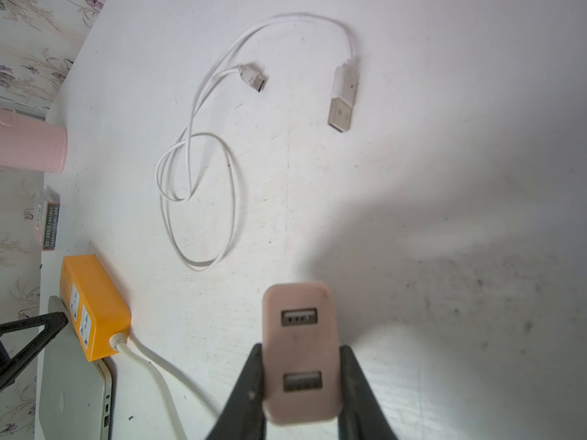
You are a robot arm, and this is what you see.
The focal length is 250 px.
<question>depth of the power strip at [97, 304]
In cm, please. Say it as you would aloud.</question>
<answer>Twenty-seven centimetres.</answer>
<question>Find the real distance, not the image one, between the power strip at [97, 304] and the laptop charger at [297, 304]. In cm, please. Say it as you would aloud.</question>
<answer>Twenty-eight centimetres.</answer>
<question>Tell me the distance from the viewpoint to the laptop charger at [297, 304]. In cm, please. Say it as you would aloud.</question>
<answer>Nine centimetres.</answer>
<question>distance from camera to point [363, 281], in cm? Say it as you would aloud.</question>
<answer>Twelve centimetres.</answer>
<question>Calculate the distance from point [195, 147] to point [186, 281]. In cm, please. Say it as you would aloud.</question>
<answer>Ten centimetres.</answer>
<question>For this image, determine the depth of point [119, 250]. In cm, please. Say it as you would aloud.</question>
<answer>Twenty-nine centimetres.</answer>
